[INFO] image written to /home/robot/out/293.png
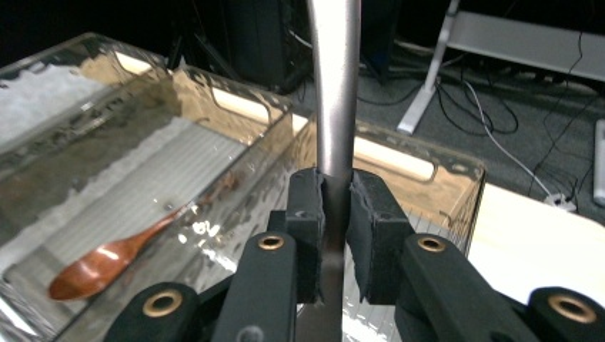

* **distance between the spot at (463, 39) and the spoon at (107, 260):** 1.541 meters
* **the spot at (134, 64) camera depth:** 0.417 meters
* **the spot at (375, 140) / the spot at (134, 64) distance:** 0.343 meters
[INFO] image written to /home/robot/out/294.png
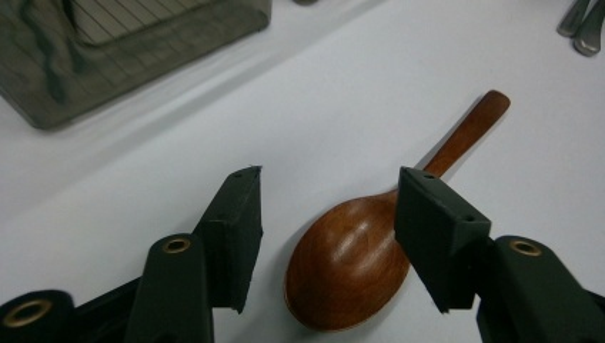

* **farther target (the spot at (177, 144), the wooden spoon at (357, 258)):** the spot at (177, 144)
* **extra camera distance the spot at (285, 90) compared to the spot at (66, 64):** 0.054 meters
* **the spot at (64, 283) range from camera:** 0.122 meters
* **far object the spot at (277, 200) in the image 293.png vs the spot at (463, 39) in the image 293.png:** the spot at (463, 39) in the image 293.png
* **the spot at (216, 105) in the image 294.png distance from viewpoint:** 0.175 meters
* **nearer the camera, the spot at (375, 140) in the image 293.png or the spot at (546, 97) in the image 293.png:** the spot at (375, 140) in the image 293.png
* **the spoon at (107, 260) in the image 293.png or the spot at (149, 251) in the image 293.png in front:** the spot at (149, 251) in the image 293.png
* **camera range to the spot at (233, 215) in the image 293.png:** 0.243 meters
